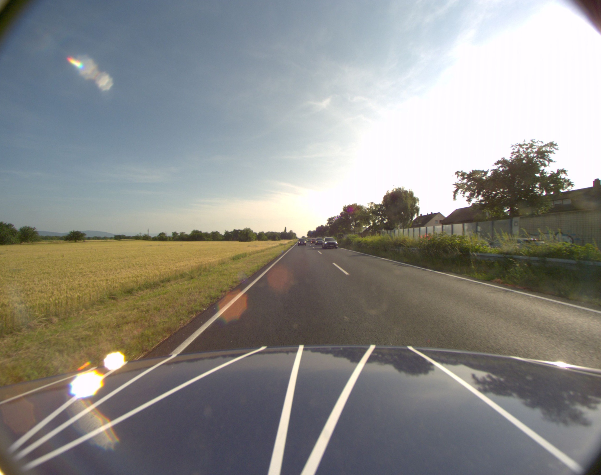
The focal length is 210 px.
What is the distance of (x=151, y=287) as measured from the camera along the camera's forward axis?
31.6 ft

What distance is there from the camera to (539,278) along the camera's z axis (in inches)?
255

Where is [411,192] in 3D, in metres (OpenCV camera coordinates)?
(27.02, -11.59, 51.76)

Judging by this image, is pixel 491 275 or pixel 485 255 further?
pixel 485 255

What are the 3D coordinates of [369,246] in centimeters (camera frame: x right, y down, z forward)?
(717, 68, 2252)

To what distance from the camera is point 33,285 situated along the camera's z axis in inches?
353

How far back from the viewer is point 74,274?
458 inches

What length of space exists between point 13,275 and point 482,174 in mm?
43615

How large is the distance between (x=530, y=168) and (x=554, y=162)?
3475 mm

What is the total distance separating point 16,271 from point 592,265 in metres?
26.9

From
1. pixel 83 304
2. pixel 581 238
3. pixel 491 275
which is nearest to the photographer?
pixel 83 304

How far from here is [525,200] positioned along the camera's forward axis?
24450mm

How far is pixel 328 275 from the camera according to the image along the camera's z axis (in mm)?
9295

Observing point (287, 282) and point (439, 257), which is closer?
point (287, 282)

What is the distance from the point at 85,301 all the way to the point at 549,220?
29167 millimetres

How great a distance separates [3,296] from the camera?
7.04 metres

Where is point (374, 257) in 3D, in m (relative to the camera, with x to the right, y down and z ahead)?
(5.57, 1.35, 16.23)

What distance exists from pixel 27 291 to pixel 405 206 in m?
54.5

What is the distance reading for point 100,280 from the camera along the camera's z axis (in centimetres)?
984

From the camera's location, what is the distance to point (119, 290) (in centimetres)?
831

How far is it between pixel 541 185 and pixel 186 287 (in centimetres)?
3553

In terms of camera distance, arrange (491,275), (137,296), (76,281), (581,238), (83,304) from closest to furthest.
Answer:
1. (83,304)
2. (491,275)
3. (137,296)
4. (76,281)
5. (581,238)
